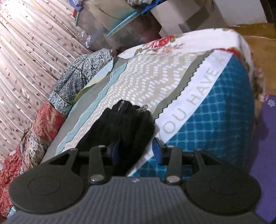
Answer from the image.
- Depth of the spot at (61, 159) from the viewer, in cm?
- Approx. 7.3 cm
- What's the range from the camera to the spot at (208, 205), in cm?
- Approx. 3.6 cm
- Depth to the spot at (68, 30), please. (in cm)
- Approx. 97.4 cm
